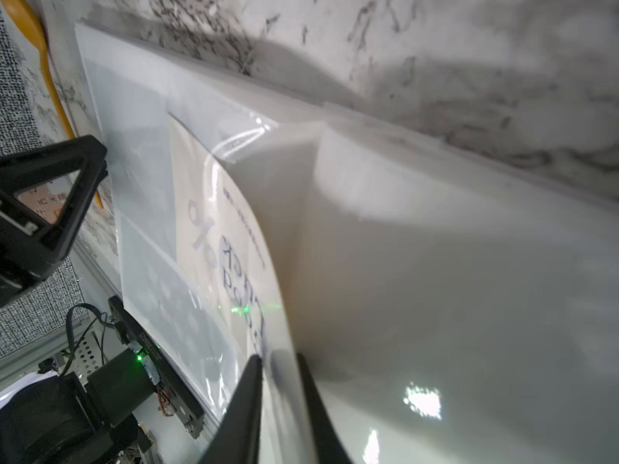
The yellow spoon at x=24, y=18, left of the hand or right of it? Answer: Left, that's it.
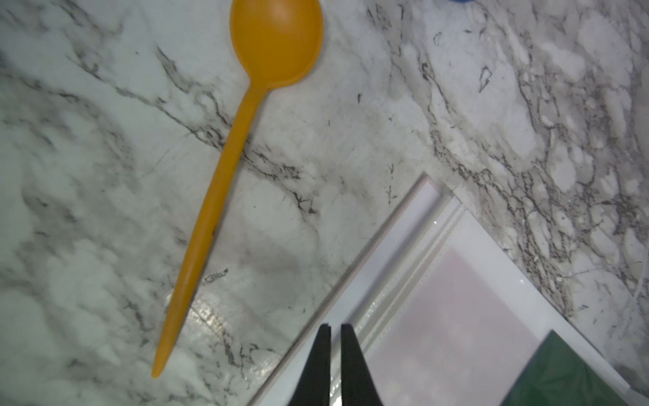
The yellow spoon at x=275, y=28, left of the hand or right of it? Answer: Left, that's it.
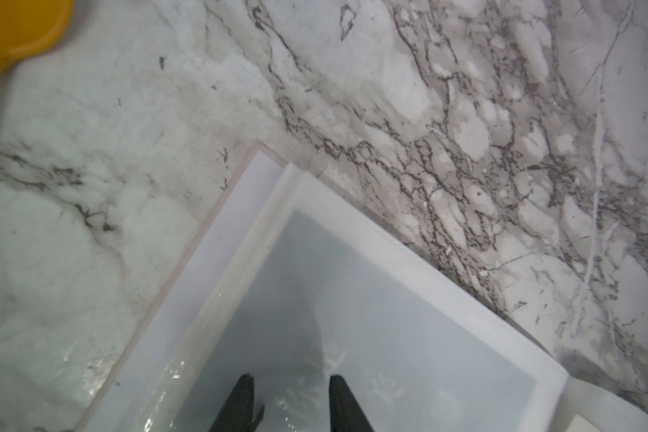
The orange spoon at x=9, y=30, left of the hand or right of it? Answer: Left, that's it.
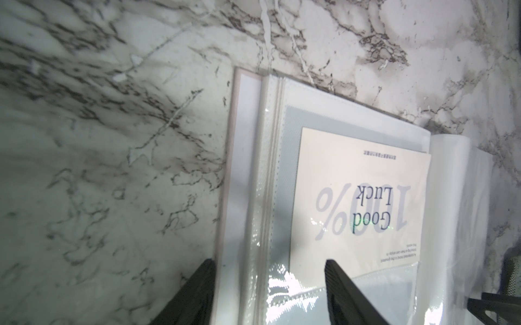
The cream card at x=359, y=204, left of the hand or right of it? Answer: Right, that's it.
